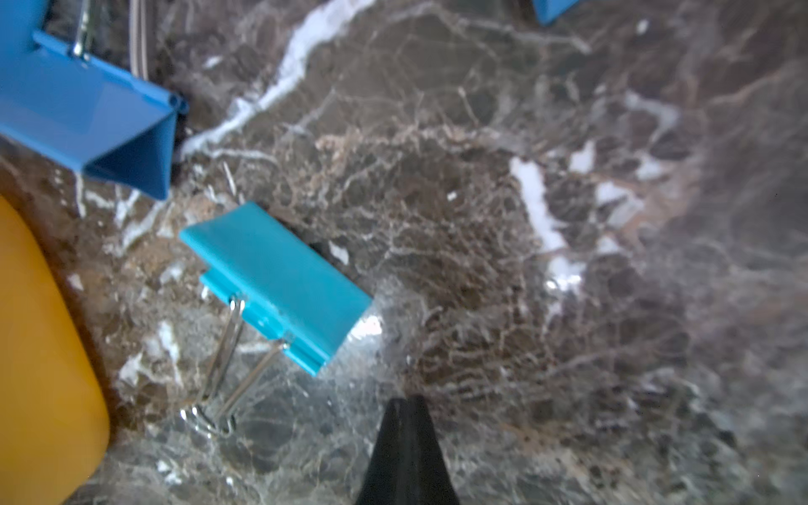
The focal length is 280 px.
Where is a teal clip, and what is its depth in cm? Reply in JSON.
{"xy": [280, 279], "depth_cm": 8.0}
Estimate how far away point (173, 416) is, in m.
0.128
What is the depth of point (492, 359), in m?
0.092
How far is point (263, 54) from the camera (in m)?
0.083
